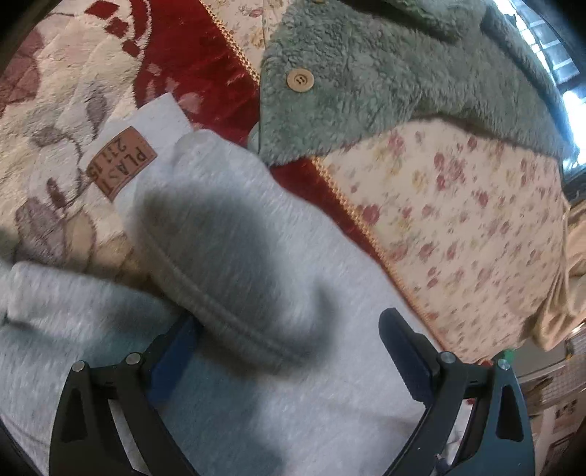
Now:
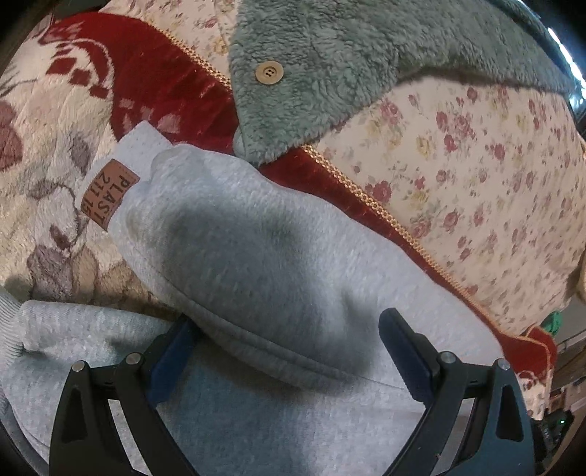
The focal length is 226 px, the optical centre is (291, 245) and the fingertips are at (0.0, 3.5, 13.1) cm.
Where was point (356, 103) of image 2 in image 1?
[371, 130]
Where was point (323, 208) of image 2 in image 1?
[321, 218]
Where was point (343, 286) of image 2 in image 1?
[330, 294]
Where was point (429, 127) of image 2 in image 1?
[427, 164]
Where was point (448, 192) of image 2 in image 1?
[429, 225]
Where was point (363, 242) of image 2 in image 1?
[351, 257]
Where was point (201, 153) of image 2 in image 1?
[223, 143]
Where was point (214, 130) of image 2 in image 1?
[233, 120]
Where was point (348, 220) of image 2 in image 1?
[341, 234]
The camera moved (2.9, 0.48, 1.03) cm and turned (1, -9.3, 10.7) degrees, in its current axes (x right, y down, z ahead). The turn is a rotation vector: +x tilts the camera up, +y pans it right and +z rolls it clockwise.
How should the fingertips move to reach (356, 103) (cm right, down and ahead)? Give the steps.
In image 1: (371, 130)
Lens distortion: too large to triangulate
Depth by eye ≈ 18.4 cm
Right of the camera ≈ 6.5 cm
Down from the camera ≈ -14.2 cm
Offset = (right, down, depth) - fingertips = (6.5, -14.2, 18.4) - (0.0, 3.5, 13.1) = (6.5, -17.7, 5.3) cm
Would the fingertips close on that exact spot? no
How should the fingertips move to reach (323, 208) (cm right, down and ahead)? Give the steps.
In image 1: (321, 218)
Lens distortion: small
Corrected for the turn = (321, 218) rotated by (-1, 9.3, -10.7) degrees = (354, 212)
Disparity in x = 354 - 323 = 31 px
Pixels from centre = 354 - 291 = 63 px
Depth = (focal length · move right - pixels from centre · move ahead) / disparity = (226 · 2.9 - 63 · 1.03) / 31 = (655.4 - 64.89) / 31 = 590.51 / 31 = 19.0 cm
Right of the camera = (x - centre x) · depth / focal length = (323 - 291) · 19.0 / 226 = 2.7 cm
Down from the camera = (y - centre y) · depth / focal length = (208 - 245) · 19.0 / 226 = -3.1 cm
Offset = (right, down, depth) - fingertips = (2.7, -3.1, 19.0) - (0.0, 3.5, 13.1) = (2.7, -6.6, 5.9) cm
Would the fingertips close on that exact spot? no
